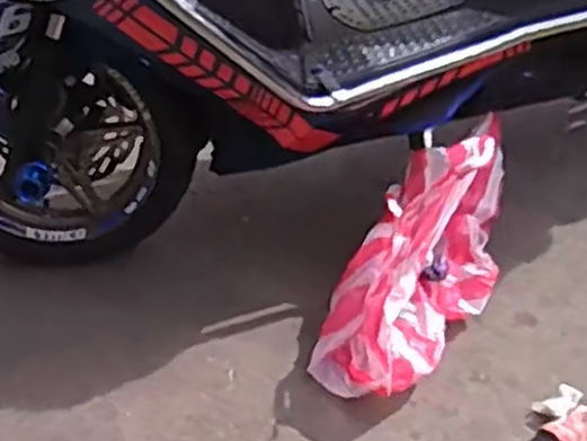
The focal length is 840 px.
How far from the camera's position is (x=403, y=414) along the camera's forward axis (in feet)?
3.87

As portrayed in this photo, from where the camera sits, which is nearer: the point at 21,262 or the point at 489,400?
the point at 489,400

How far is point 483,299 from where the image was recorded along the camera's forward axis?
129.0cm

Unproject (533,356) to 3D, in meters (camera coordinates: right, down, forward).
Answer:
(0.347, 0.198, 1.254)

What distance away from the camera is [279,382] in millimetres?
1224

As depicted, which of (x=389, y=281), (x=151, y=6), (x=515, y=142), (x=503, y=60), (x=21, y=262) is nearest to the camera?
(x=151, y=6)

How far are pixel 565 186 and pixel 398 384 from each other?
0.63 meters

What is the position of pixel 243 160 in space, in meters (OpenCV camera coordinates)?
(-0.082, -0.098, 1.371)

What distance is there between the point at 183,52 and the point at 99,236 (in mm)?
437

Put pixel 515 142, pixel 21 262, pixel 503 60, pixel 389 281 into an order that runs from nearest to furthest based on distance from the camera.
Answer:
1. pixel 389 281
2. pixel 503 60
3. pixel 21 262
4. pixel 515 142

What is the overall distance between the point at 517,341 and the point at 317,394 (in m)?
0.31

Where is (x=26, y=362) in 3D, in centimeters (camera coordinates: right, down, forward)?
(-41.2, 22.0, 127.3)

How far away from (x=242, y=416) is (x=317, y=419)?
0.340 ft

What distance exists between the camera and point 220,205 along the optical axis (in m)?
1.47

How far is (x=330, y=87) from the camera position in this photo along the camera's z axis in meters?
1.18

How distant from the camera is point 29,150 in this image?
1.27m

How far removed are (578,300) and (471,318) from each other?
0.590ft

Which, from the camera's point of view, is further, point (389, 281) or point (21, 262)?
point (21, 262)

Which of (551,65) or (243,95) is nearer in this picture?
(243,95)

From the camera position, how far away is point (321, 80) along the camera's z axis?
1186 millimetres

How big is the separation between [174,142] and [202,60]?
27.1cm

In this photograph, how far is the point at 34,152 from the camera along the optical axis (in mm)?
1288

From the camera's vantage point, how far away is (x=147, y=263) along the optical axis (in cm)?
139.0
